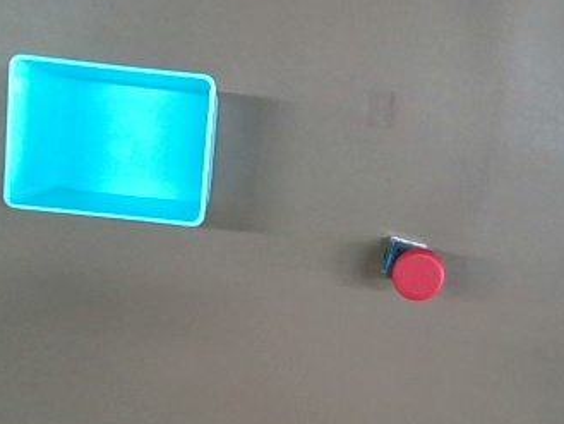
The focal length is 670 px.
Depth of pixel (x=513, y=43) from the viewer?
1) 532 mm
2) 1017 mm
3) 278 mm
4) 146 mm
1
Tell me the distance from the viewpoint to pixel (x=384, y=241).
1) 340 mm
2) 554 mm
2
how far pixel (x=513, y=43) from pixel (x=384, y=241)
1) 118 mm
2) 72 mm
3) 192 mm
3
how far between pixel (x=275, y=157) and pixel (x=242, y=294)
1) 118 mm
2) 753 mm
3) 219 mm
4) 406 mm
1
